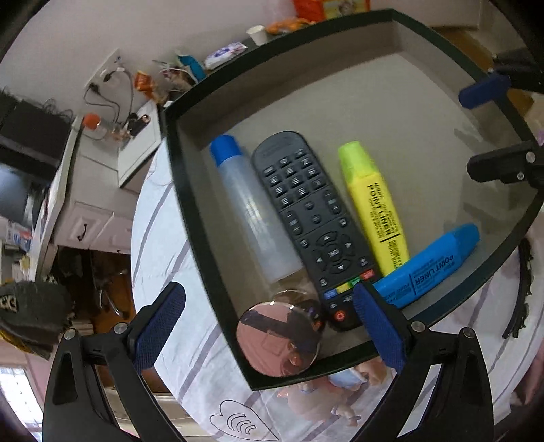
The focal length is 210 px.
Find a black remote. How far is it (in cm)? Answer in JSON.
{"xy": [313, 221], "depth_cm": 13.4}
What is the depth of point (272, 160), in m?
0.15
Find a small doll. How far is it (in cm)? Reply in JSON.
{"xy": [326, 391], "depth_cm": 10.1}
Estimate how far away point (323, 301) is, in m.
0.13
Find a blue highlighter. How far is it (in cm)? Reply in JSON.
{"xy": [428, 269], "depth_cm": 9.6}
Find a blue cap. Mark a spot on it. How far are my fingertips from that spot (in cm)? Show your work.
Where the fingertips would meet: pixel (266, 278), depth ≈ 13.1 cm
Blue cap: pixel (226, 149), depth ≈ 16.1 cm
Forward = object depth - fingertip depth = 16.1 - 13.1 = 3.0 cm
Right of the fingertips ≈ -3.3 cm
Down from the fingertips ≈ -9.5 cm
Distance = √(forward² + right² + down²) = √(3.0² + (-3.3)² + (-9.5)²) = 10.5 cm
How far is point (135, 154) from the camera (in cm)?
71.4
